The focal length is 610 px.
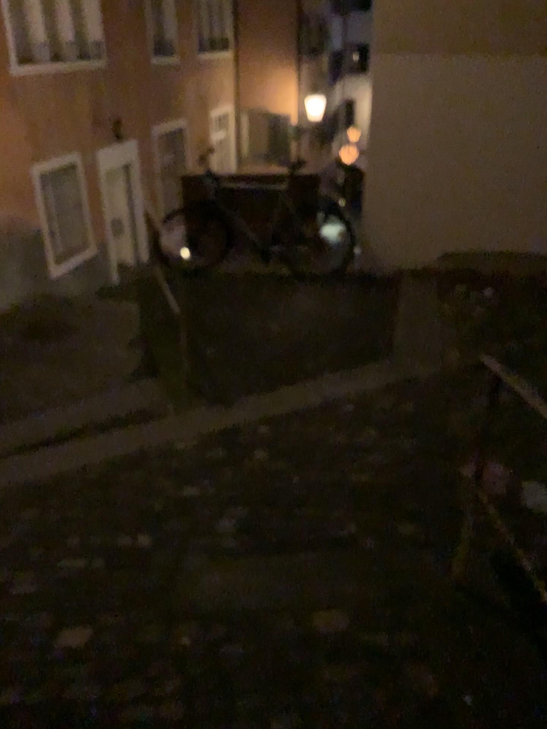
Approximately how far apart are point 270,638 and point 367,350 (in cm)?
265

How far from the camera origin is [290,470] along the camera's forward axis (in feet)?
9.46

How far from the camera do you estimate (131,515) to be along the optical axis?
2.56 metres

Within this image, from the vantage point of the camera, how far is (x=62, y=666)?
172 cm

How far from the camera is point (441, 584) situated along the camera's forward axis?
1.99 metres

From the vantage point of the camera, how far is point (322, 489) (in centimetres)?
271

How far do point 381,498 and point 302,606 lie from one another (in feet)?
2.75

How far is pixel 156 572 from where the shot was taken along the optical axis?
216 centimetres

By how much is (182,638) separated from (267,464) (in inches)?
46.9

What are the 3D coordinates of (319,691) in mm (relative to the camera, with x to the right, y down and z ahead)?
(121, 869, 1592)

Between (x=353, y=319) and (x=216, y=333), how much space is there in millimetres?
1079

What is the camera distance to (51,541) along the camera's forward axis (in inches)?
94.0

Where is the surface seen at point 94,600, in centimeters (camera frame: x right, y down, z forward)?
(-59, 81, 203)

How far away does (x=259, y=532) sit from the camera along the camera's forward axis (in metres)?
2.40

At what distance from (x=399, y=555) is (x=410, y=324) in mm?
2552

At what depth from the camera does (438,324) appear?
4.46 meters

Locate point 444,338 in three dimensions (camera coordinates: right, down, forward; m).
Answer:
(1.18, -0.12, 4.22)

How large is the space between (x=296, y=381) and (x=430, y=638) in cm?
220
